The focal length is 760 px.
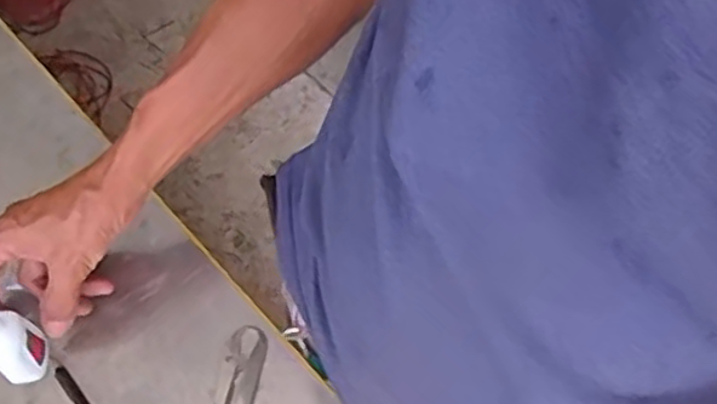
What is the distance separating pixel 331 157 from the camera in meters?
0.398

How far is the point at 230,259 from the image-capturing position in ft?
4.739

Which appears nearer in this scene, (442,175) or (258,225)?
(442,175)

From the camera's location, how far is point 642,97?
22.7 cm

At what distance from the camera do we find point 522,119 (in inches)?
10.95

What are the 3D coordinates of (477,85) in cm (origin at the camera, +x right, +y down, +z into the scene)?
(4.4, -4.2, 27.9)

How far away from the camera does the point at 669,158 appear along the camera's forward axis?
0.768ft

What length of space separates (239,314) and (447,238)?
0.312 m

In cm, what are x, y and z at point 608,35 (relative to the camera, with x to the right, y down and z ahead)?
(7.6, -5.0, 23.0)

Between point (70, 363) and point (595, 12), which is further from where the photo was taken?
point (70, 363)

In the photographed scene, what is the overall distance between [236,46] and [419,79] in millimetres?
247

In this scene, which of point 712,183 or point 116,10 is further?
point 116,10

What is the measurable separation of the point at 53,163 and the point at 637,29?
0.558 meters

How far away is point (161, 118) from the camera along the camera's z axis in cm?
51.4

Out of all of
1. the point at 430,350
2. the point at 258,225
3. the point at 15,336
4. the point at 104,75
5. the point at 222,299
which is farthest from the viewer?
the point at 104,75

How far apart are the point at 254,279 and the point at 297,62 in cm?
96.1

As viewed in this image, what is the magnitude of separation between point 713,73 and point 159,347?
1.542 feet

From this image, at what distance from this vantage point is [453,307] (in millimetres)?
329

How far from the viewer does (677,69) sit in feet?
0.706

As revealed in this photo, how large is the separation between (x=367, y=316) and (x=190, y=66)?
8.91 inches

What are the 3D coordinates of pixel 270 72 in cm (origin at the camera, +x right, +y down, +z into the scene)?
(-5.8, -8.6, 51.5)

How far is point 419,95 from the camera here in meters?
0.289

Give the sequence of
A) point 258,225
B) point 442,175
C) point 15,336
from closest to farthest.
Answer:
point 442,175
point 15,336
point 258,225
